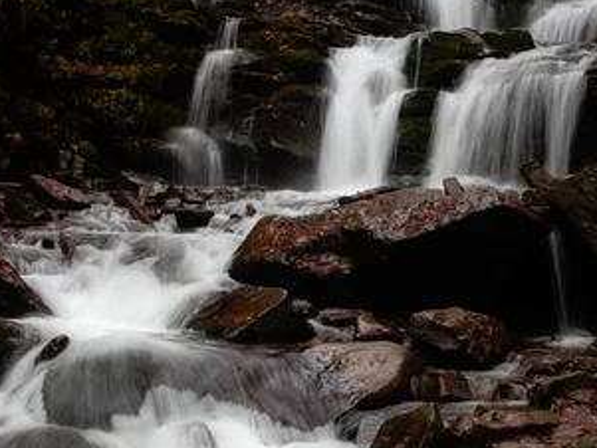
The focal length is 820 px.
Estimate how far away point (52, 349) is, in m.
6.488
